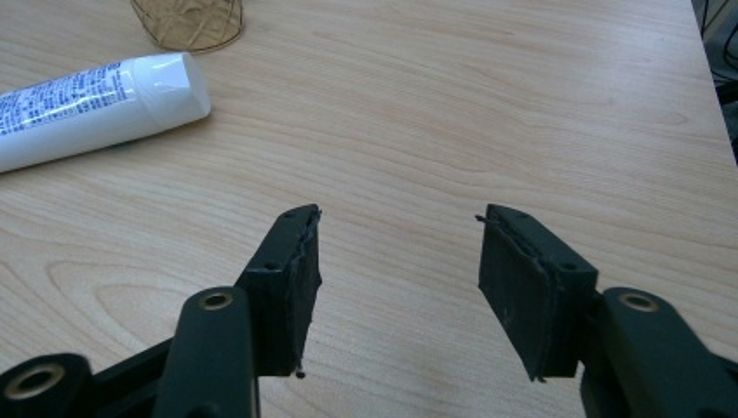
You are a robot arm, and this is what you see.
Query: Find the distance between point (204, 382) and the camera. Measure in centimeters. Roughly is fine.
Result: ~5 cm
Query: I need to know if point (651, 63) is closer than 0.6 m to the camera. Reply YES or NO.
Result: YES
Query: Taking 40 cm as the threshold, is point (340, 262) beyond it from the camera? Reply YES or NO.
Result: NO
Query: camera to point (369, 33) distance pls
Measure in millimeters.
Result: ~286 mm
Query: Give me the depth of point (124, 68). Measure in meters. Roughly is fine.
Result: ~0.19 m
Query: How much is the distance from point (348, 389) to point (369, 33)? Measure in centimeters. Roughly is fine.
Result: ~25 cm
